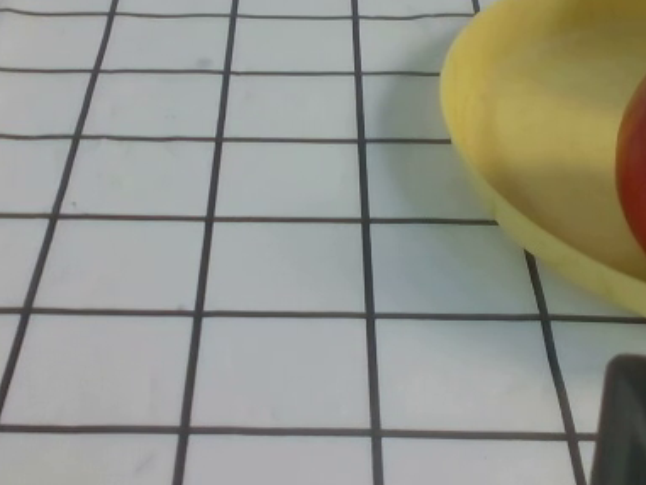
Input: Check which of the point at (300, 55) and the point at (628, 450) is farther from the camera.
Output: point at (300, 55)
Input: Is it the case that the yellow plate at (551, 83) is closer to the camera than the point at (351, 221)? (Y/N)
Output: N
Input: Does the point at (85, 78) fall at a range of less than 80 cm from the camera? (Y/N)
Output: Y
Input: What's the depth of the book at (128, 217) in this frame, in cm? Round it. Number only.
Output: no book in this image
